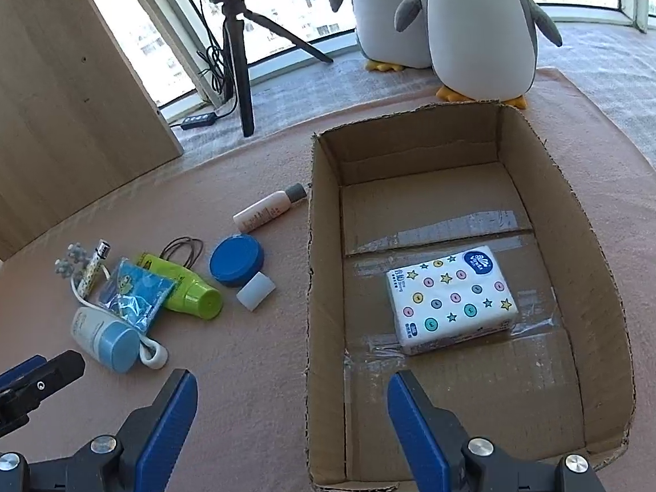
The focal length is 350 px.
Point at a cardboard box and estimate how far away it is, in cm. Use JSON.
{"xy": [410, 187], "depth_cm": 28.2}
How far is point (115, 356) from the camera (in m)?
0.274
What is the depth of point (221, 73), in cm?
45.1
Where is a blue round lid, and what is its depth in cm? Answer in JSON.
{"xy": [236, 259], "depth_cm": 30.5}
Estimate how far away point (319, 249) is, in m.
0.225
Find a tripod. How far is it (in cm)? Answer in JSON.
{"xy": [233, 4], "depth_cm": 33.6}
